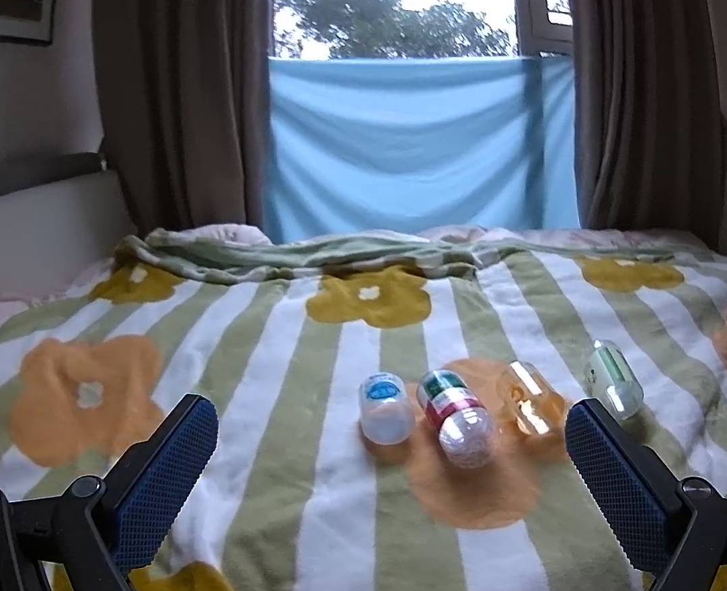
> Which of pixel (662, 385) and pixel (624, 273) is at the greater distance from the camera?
Pixel (624, 273).
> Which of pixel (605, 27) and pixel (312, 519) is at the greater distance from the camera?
Pixel (605, 27).
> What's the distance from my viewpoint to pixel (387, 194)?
135.1 cm.
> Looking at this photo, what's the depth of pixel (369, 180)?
133.8 cm.
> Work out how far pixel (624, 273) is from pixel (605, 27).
84.5 cm.
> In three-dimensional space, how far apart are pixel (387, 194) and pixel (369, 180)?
7.8 cm.
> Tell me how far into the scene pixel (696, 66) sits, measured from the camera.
90.3 cm.
